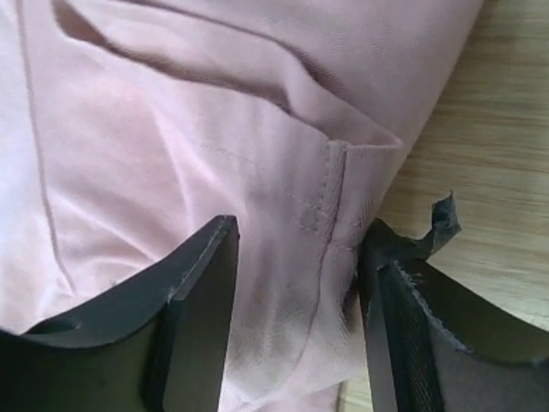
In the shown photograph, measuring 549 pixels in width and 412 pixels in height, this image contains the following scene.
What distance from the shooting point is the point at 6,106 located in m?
0.246

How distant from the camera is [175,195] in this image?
0.202m

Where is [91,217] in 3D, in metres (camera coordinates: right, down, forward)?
(-0.072, 0.004, 0.222)

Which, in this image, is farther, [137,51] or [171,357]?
[137,51]

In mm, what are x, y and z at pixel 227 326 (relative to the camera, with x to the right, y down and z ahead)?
(-11, 29, 136)

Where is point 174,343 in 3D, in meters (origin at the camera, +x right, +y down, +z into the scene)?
(-0.014, 0.020, 0.082)

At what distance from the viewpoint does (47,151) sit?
0.235m

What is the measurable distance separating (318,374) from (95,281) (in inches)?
4.22

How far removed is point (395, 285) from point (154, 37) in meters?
0.120

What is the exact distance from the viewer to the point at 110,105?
0.687 ft

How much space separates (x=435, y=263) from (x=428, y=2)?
0.077m

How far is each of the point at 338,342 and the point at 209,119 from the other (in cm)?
7.5

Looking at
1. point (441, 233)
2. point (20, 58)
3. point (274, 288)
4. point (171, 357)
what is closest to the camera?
point (171, 357)

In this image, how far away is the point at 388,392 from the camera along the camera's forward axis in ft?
0.333

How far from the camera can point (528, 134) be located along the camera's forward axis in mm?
144

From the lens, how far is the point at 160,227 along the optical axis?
0.207 m

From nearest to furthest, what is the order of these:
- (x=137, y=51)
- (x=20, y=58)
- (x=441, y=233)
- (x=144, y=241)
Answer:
(x=441, y=233)
(x=137, y=51)
(x=144, y=241)
(x=20, y=58)

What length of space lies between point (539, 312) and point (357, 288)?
54mm

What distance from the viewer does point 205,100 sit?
0.552 ft

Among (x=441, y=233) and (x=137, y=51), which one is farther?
(x=137, y=51)

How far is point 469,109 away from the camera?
0.150m

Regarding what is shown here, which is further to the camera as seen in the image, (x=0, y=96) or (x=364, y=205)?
(x=0, y=96)
